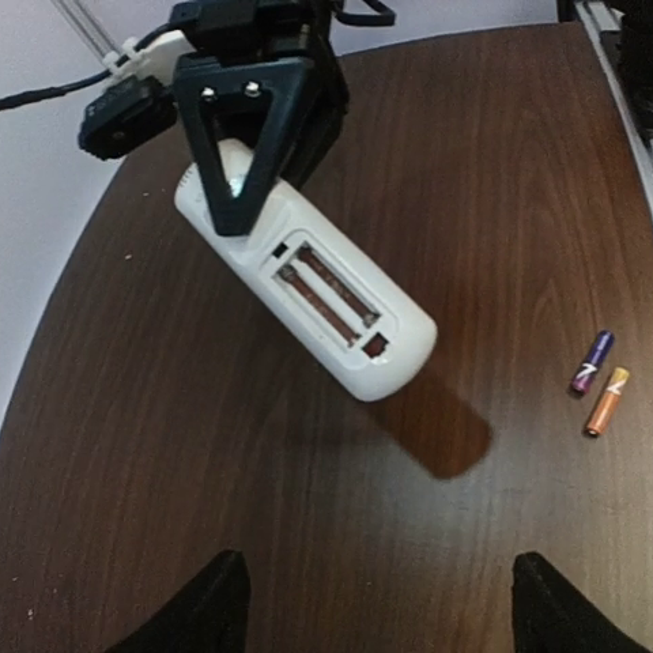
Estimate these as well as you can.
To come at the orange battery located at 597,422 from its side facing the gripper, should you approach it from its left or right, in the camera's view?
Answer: left
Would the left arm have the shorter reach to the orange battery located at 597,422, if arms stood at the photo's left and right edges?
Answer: no
